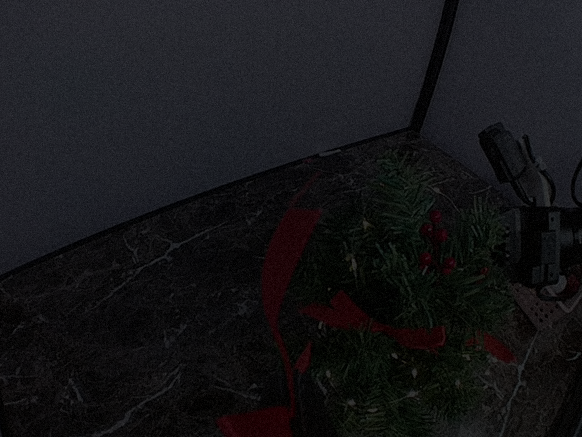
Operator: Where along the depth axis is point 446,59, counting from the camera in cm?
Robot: around 73.6 cm
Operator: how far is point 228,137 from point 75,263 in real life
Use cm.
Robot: around 35.7 cm
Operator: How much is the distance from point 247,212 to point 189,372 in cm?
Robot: around 29.7 cm
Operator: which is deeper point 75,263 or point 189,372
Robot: point 75,263
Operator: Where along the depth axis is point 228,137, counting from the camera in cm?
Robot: around 56.5 cm
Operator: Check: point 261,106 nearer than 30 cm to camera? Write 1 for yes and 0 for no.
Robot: 0
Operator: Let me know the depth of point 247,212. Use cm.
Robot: around 55.7 cm
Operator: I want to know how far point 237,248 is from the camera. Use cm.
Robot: around 49.8 cm
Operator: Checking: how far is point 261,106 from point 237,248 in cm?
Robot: around 26.9 cm
